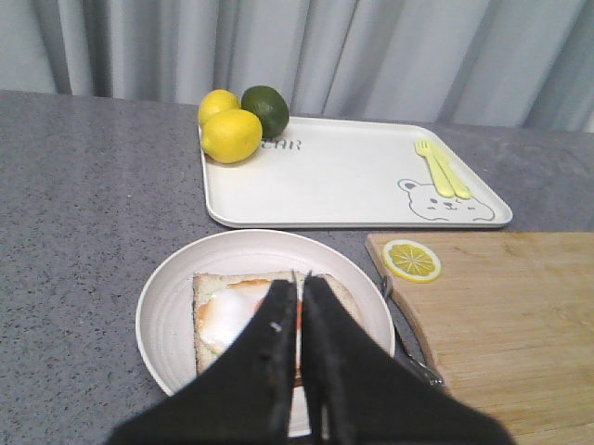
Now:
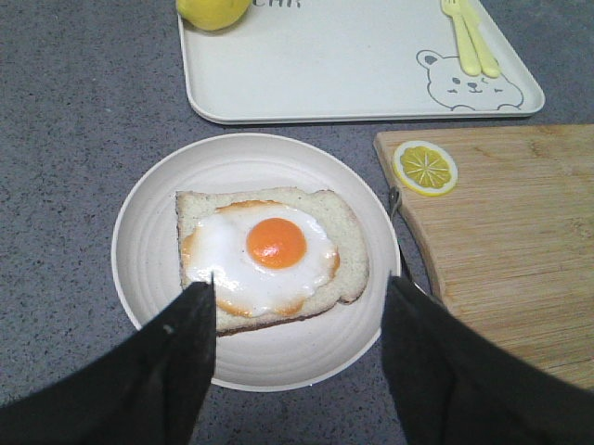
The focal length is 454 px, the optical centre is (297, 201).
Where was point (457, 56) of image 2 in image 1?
[432, 183]
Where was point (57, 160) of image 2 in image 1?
[92, 253]
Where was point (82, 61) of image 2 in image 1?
[120, 183]
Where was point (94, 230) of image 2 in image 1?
[118, 307]
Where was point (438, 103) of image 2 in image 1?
[420, 216]
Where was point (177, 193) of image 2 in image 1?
[195, 274]
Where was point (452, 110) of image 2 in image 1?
[432, 222]
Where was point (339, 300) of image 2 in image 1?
hidden
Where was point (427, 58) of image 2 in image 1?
[407, 185]
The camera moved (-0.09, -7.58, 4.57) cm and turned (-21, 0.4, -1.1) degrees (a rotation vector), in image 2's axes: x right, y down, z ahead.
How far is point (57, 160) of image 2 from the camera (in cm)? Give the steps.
In image 1: (92, 253)
Lens distortion: small
Corrected for the turn = (92, 253) rotated by (21, -0.4, 1.1) degrees = (83, 80)
Shift in y = 80 - 160 = -80 px
Pixels from centre = 80 - 201 = -121 px
Depth = (focal length * move down - pixels from centre * move ahead) / shift = (454 * (-7.58) - (-121) * 4.57) / (-80) = (-3441.32 - (-552.97)) / (-80) = -2888.35 / (-80) = 36.1 cm
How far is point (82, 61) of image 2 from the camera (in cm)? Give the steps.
In image 1: (120, 183)
Lens distortion: small
Corrected for the turn = (120, 183) rotated by (21, -0.4, 1.1) degrees = (102, 1)
Shift in y = 1 - 61 = -60 px
Pixels from centre = 1 - 201 = -200 px
Depth = (focal length * move down - pixels from centre * move ahead) / shift = (454 * (-7.58) - (-200) * 4.57) / (-60) = (-3441.32 - (-914)) / (-60) = -2527.32 / (-60) = 42.1 cm
